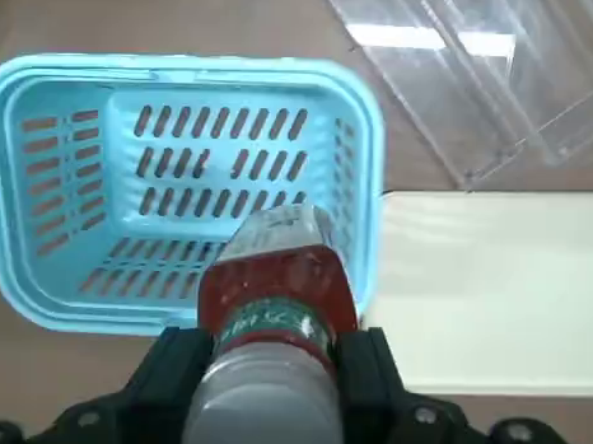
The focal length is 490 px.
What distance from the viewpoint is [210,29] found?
0.525 m

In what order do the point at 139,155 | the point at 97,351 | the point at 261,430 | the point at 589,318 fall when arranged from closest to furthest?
the point at 261,430
the point at 139,155
the point at 589,318
the point at 97,351

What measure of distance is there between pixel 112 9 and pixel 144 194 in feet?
0.678

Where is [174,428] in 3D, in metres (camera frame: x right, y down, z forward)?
(-0.028, 0.047, 0.115)

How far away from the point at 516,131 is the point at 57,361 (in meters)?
0.638

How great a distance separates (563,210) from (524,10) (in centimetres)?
22.9

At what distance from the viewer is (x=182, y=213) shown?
58.7 cm

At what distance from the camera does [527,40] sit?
0.512 meters

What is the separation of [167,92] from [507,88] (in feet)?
1.232

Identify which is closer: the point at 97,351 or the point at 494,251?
the point at 494,251

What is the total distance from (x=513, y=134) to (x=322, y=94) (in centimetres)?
21.9

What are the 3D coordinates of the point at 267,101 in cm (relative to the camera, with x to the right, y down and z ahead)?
(-3.2, -13.5, 54.2)

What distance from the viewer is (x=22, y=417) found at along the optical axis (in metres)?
0.687

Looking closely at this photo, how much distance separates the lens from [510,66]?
52.1cm

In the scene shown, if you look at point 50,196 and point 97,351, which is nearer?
point 50,196

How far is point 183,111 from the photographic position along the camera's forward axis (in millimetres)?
549

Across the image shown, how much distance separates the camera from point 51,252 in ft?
1.541

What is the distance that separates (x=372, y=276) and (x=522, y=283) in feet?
0.917

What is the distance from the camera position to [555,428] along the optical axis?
25.70 inches

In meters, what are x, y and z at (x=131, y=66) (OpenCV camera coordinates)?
(-0.125, -0.118, 0.368)

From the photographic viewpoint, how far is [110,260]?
20.54 inches

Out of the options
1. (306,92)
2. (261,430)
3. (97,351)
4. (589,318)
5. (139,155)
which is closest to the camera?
(261,430)

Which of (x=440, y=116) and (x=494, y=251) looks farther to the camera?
(x=494, y=251)
